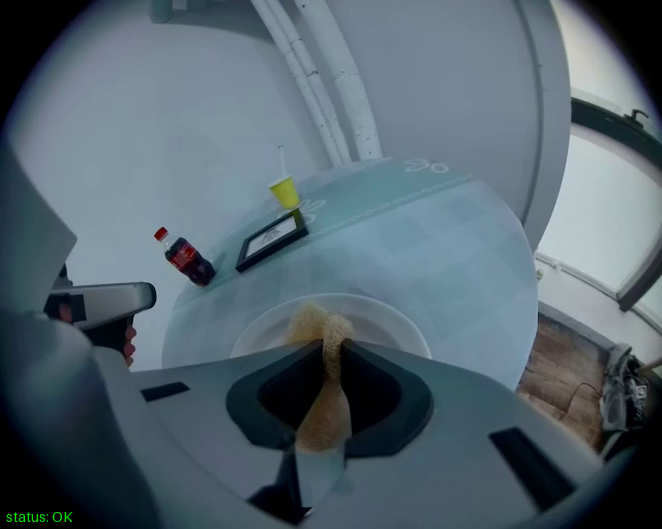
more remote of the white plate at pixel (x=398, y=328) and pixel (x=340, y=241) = pixel (x=340, y=241)
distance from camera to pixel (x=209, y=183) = 55.0 cm
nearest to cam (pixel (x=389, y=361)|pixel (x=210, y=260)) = pixel (x=389, y=361)
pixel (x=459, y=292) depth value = 11.1 cm
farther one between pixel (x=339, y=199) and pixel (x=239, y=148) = pixel (x=239, y=148)
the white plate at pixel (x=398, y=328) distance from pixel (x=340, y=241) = 14.8 cm
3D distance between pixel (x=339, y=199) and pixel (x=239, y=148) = 64.8 cm
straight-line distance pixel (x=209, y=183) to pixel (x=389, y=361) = 85.5 cm
